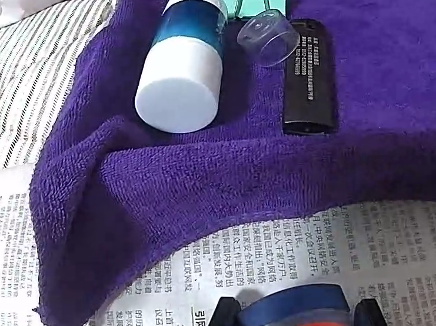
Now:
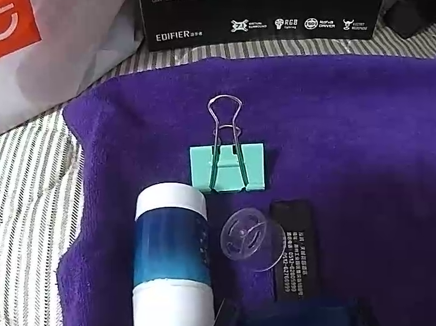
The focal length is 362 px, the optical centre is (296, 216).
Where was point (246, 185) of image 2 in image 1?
[267, 9]
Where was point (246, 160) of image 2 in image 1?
out of view
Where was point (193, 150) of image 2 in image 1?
out of view
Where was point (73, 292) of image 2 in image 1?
[90, 58]
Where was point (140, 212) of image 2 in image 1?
[165, 9]
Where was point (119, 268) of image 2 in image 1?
[136, 54]
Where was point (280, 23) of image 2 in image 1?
out of view
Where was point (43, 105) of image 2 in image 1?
out of view
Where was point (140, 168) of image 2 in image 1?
hidden
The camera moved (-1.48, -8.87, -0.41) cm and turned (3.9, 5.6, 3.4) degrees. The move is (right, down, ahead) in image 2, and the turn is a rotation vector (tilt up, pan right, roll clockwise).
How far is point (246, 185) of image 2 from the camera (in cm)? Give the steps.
In image 1: (267, 9)
Lens distortion: too large to triangulate
Estimated depth ≈ 20.1 cm
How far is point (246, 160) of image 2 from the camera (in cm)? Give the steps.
In image 1: out of view, so can't triangulate
Estimated depth ≈ 19.7 cm
